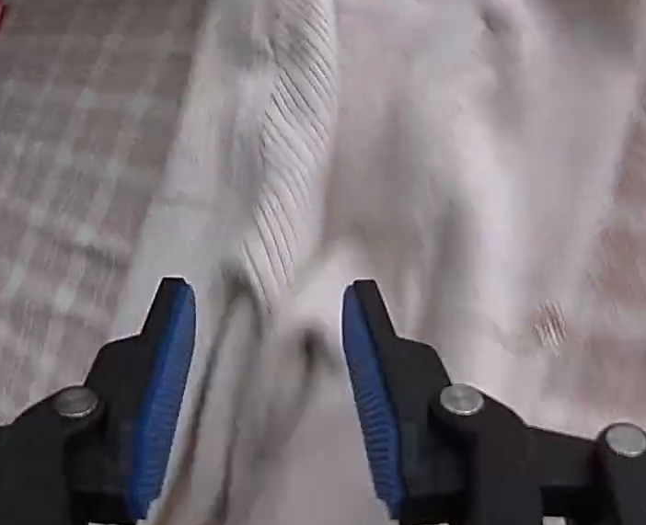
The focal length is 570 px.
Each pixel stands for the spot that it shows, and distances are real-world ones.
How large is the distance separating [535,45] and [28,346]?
29.9 centimetres

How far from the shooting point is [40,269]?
0.30 meters

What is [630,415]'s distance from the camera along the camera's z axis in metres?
0.18

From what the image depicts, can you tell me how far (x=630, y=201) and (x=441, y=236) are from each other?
2.95 inches

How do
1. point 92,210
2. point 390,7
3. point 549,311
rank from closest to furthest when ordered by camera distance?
point 549,311, point 390,7, point 92,210

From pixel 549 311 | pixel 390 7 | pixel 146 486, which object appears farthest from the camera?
pixel 390 7

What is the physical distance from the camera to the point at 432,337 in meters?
0.21

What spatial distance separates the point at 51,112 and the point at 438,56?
245 millimetres

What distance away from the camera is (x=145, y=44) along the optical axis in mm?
302

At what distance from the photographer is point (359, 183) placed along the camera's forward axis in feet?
0.76

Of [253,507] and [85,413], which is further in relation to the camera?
[253,507]

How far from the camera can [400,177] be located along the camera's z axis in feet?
0.74

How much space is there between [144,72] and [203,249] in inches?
4.74

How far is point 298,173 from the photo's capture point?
0.24 meters

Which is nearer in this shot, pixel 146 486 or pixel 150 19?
pixel 146 486

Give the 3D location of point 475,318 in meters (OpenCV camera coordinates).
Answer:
(0.056, 0.022, 0.204)

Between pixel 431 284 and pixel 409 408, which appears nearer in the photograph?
pixel 409 408

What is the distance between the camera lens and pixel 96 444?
0.07 m

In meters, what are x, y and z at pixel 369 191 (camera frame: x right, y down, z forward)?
(0.019, -0.029, 0.230)

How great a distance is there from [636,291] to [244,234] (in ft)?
0.53

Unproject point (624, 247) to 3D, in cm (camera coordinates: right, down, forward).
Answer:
(11.0, -0.1, 18.8)

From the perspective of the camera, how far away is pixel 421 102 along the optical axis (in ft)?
0.75

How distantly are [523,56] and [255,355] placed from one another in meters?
0.17
